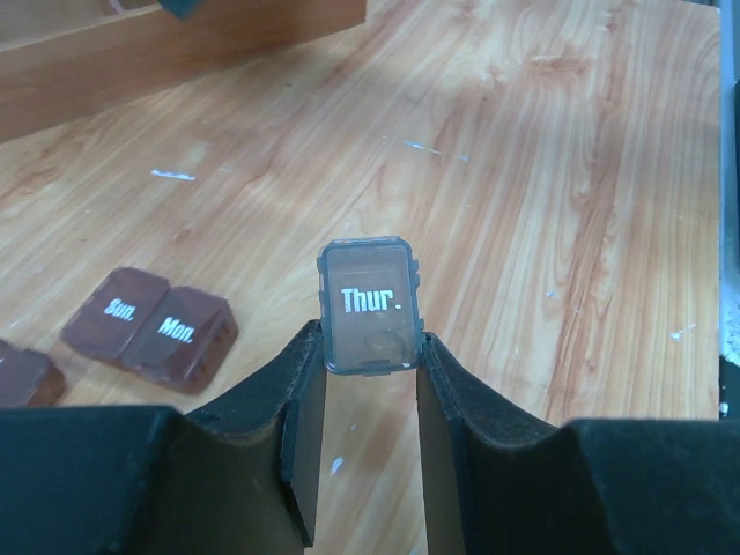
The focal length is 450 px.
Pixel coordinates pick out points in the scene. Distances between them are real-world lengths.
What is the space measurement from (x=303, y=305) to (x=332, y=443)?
65 mm

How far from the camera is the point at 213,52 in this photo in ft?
1.007

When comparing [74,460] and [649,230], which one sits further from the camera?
[649,230]

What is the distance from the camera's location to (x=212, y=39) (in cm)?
30.0

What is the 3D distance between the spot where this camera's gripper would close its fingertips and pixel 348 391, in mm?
49

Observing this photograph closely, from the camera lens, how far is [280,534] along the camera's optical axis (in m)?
0.079

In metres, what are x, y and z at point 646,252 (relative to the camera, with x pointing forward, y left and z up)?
(0.235, -0.142, 0.015)

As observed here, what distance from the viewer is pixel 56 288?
212 millimetres

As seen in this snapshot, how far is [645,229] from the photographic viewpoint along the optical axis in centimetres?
24.5

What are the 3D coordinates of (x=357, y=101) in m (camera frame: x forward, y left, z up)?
(0.303, 0.013, 0.121)

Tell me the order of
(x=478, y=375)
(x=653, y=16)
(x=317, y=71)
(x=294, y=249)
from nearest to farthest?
(x=478, y=375), (x=294, y=249), (x=317, y=71), (x=653, y=16)

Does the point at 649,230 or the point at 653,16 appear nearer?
the point at 649,230

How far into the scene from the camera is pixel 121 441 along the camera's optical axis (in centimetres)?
3.6

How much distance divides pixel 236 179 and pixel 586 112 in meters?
0.235

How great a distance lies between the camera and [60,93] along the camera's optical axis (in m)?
0.269

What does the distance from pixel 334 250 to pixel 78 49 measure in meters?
0.241

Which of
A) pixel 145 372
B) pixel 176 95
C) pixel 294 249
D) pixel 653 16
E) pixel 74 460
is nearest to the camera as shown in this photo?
pixel 74 460

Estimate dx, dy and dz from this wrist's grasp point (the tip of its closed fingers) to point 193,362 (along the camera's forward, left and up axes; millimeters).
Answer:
(20, 68, -12)

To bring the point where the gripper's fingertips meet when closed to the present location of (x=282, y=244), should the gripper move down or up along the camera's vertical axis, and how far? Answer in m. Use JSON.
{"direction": "up", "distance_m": 0.038}

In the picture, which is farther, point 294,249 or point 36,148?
point 36,148

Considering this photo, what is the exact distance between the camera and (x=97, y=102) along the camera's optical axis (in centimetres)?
28.5

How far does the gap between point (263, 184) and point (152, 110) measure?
0.345 feet

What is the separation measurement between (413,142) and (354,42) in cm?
12.5

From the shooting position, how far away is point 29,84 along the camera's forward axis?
0.842 ft

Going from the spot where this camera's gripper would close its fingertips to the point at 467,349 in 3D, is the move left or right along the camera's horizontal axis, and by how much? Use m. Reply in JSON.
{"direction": "right", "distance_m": 0.041}

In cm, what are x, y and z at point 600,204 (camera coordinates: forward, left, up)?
(25.5, -12.7, 4.4)

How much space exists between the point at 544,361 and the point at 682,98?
248 millimetres
